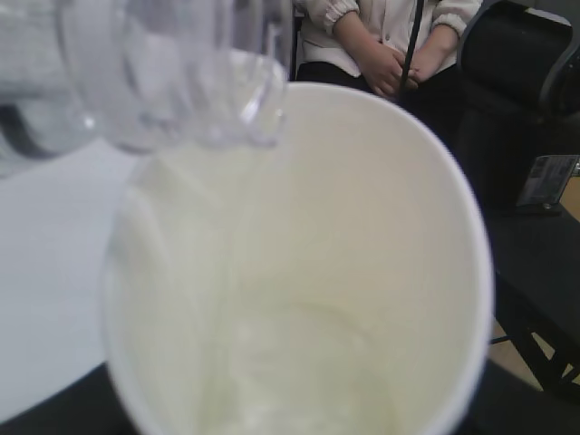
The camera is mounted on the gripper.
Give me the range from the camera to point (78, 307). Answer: 33.6 cm or so.
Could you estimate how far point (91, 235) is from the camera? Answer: Its depth is about 39.7 cm.
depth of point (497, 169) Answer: I'd say 33.8 cm.
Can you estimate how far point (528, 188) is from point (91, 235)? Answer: Around 36.5 cm.
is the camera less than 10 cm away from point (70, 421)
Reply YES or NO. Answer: YES
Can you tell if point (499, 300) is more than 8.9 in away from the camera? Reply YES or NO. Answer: YES
